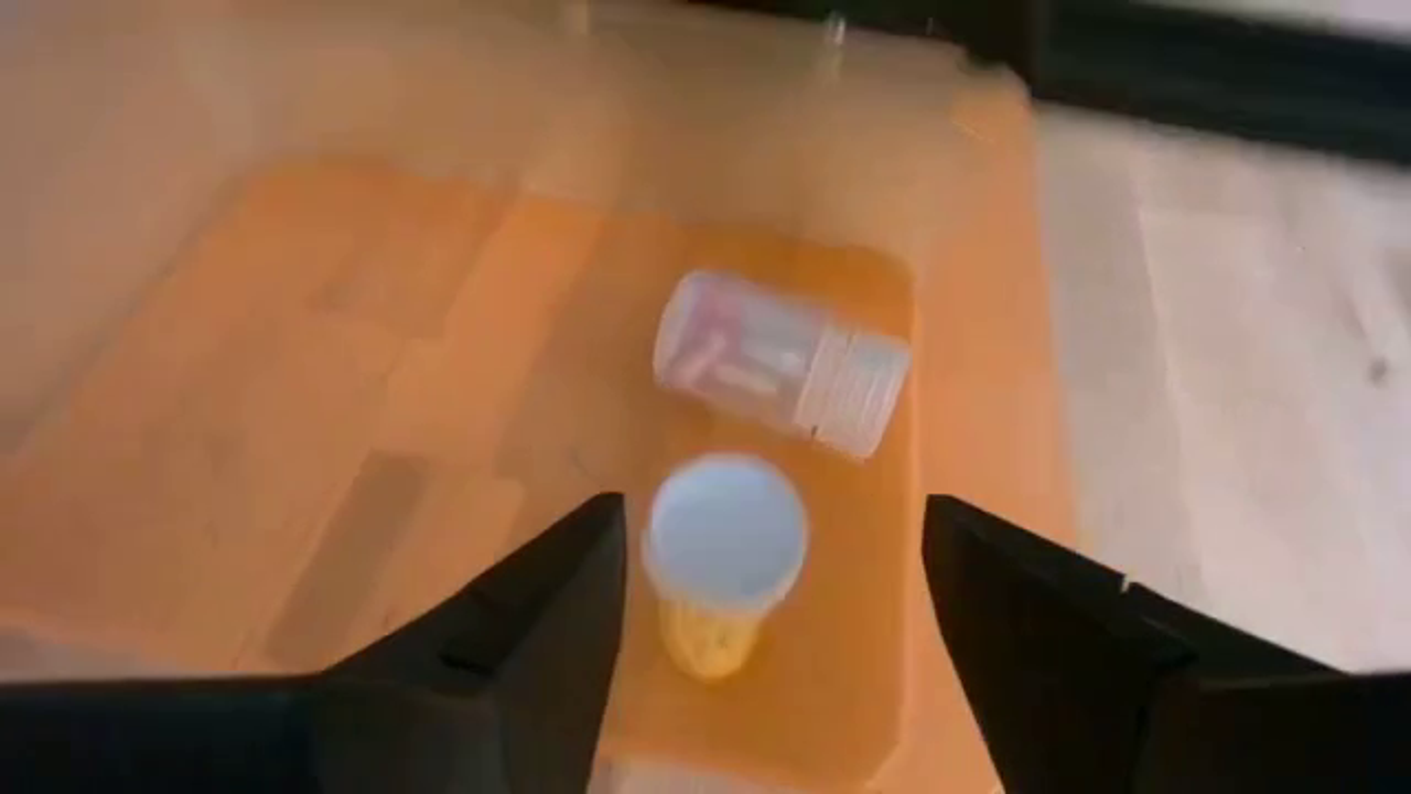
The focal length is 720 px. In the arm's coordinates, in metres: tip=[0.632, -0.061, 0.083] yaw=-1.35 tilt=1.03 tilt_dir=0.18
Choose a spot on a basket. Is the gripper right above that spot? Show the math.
Basket: pixel (289, 331)
Spot straight below the gripper: (776, 552)
Gap right in the image ≈ -0.134 m
Gap up in the image ≈ 0.094 m
Image right, in the arm's axes = (cos(yaw), sin(yaw)) = (cos(-1.35), sin(-1.35)) = (0.219, -0.976)
Image up, in the arm's axes = (-sin(yaw), cos(yaw)) = (0.976, 0.219)
Move = gap right * image right + gap up * image up = -0.134 * (0.219, -0.976) + 0.094 * (0.976, 0.219) = (0.062, 0.151) m
Target = tip + move = (0.632, -0.061) + (0.062, 0.151) = (0.694, 0.090) m
Length of the move = sqrt(0.062^2 + 0.151^2) = 0.163 m
Lined up (within 0.02 m)? 0.163 >= 0.02, so no
